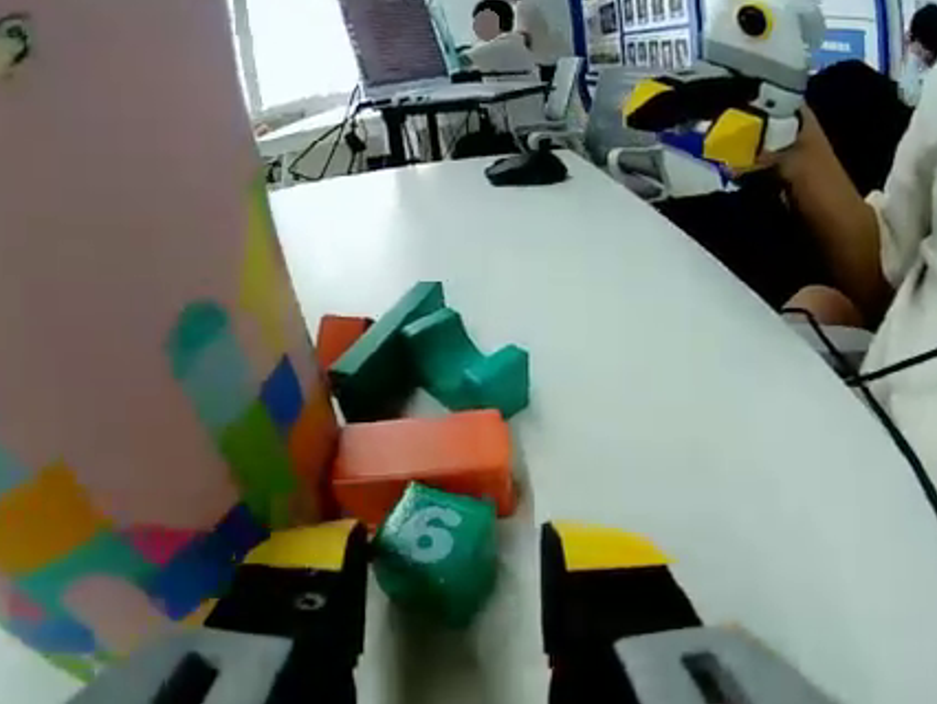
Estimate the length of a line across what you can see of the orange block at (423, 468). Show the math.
Physical size ~ 6.1 cm
Endpoints: (330, 479), (514, 459)
Size in the image = sqrt((514 - 330)**2 + (479 - 459)**2) = 185 px
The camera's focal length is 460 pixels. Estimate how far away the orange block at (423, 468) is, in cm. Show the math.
Depth = focal length * physical size / size in the image = 460 * 6.1 / 185 = 15.2 cm
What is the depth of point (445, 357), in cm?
21.9
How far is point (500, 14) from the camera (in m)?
2.102
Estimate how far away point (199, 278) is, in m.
0.091
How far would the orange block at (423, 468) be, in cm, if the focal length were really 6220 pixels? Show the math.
Depth = focal length * physical size / size in the image = 6220 * 6.1 / 185 = 205.1 cm
